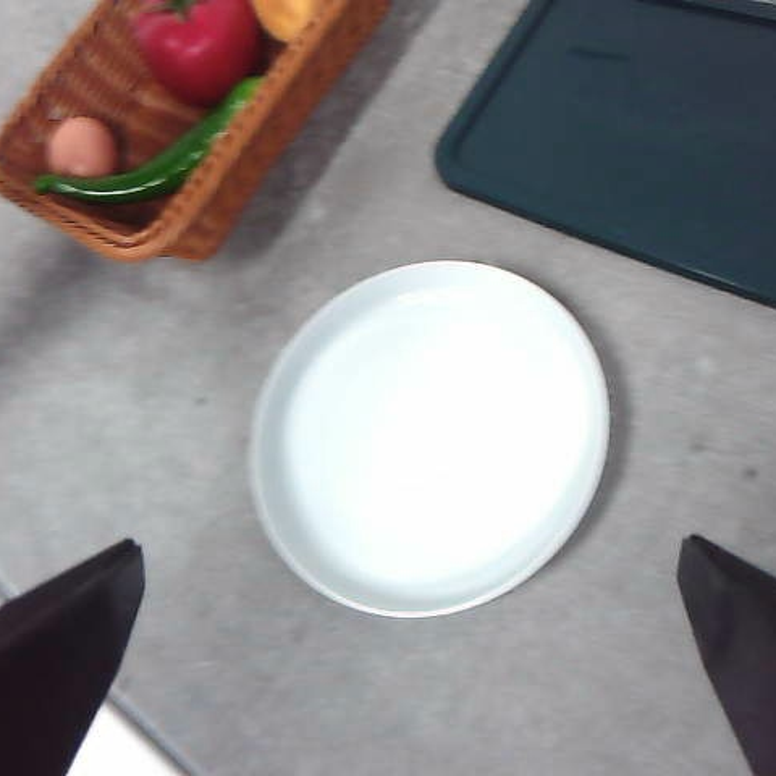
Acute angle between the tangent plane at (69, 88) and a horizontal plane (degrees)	87 degrees
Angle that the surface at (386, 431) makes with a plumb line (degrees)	90 degrees
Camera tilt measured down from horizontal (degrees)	60 degrees
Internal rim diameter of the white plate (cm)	18.0 centimeters
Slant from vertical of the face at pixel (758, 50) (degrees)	90 degrees
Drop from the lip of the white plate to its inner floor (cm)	1.2 centimeters
